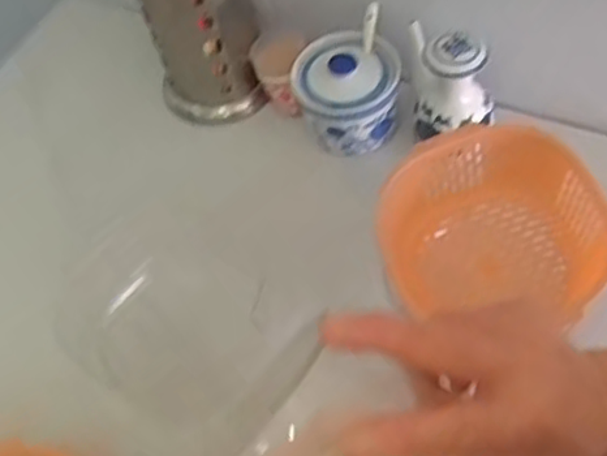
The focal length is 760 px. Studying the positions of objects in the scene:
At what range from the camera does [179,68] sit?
724mm

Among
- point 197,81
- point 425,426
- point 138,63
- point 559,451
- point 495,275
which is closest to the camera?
point 425,426

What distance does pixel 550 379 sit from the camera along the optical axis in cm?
31.6

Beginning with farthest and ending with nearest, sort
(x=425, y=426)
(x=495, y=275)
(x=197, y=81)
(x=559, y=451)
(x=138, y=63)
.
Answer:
(x=138, y=63) → (x=197, y=81) → (x=495, y=275) → (x=559, y=451) → (x=425, y=426)

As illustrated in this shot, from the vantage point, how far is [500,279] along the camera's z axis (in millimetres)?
573

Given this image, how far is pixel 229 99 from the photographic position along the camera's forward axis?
0.755 meters

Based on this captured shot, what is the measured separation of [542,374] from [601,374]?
0.148 feet

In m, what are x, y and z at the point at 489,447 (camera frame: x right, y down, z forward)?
(0.072, 0.085, 0.293)

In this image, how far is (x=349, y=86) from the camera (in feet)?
2.169

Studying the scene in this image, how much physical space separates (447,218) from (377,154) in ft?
0.463

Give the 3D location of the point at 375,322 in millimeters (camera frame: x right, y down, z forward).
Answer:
(29, 38, 303)

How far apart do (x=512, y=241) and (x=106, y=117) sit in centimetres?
43.6

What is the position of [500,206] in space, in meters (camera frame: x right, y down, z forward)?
(0.153, -0.017, 0.587)

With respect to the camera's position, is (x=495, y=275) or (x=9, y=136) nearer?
(x=495, y=275)

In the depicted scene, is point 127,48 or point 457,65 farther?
point 127,48

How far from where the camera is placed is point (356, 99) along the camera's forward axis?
2.140 ft

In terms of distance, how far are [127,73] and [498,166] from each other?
0.436 metres

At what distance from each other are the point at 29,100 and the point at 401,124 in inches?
16.03

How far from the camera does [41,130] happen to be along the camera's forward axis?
2.617ft

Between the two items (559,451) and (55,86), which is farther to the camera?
(55,86)

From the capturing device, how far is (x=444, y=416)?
0.289 metres

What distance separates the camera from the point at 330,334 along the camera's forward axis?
30.1 cm

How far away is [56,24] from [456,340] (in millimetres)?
723
